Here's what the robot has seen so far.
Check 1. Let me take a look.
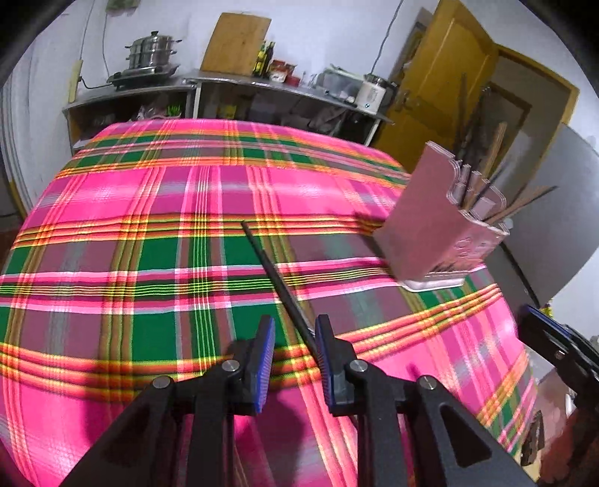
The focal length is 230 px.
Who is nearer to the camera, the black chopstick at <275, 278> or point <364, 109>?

The black chopstick at <275, 278>

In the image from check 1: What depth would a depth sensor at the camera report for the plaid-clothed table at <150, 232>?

7.3 inches

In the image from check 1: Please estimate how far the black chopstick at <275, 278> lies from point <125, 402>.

6.2 inches

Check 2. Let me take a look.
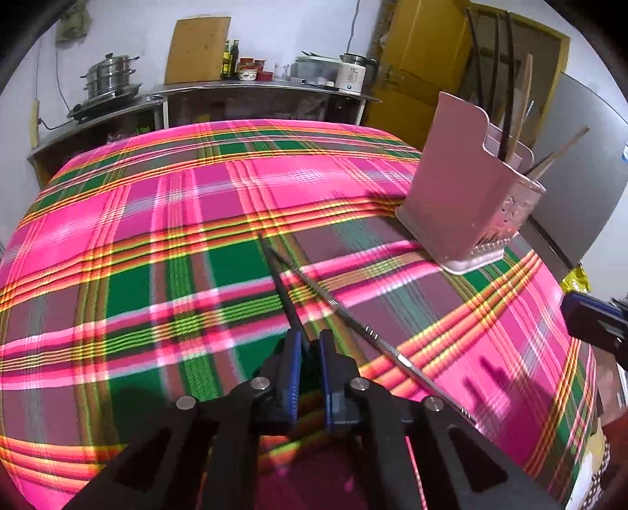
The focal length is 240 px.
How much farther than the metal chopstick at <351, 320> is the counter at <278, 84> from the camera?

29.3 inches

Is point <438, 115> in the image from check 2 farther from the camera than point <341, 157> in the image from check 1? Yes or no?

No

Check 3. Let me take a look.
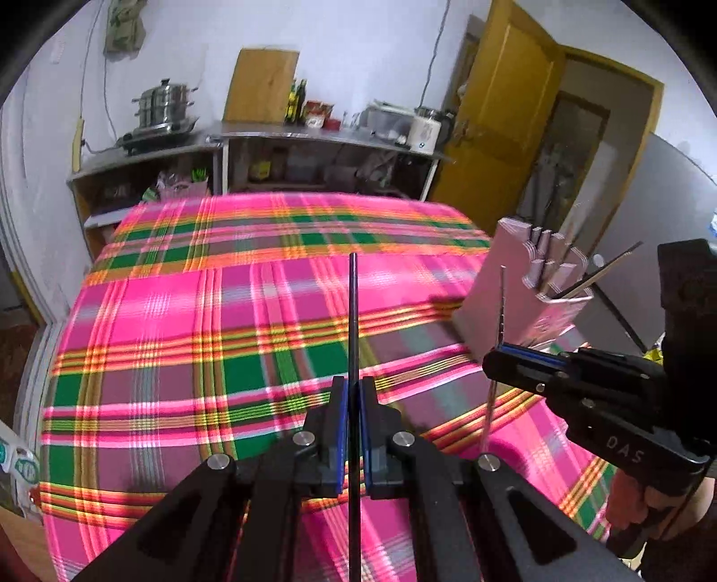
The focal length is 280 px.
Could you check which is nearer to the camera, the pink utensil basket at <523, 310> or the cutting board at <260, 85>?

The pink utensil basket

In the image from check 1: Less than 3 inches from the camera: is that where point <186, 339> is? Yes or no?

No

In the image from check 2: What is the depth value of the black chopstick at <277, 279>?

6.1 inches

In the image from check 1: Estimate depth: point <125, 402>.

3.9 inches

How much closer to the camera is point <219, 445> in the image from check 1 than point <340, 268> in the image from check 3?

12.1 inches

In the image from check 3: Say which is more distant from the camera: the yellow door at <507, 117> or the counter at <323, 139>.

The yellow door

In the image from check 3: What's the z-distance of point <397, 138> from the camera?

47.6 inches

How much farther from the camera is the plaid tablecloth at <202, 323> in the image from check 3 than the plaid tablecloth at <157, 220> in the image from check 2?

3.0 inches

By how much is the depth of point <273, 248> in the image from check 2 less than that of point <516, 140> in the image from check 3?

46.0 inches

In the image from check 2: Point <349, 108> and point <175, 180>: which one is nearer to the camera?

Point <175, 180>

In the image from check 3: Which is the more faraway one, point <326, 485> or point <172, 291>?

Point <172, 291>

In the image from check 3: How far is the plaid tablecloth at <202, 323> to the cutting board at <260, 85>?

55.4 inches

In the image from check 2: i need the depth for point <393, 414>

2.4 inches

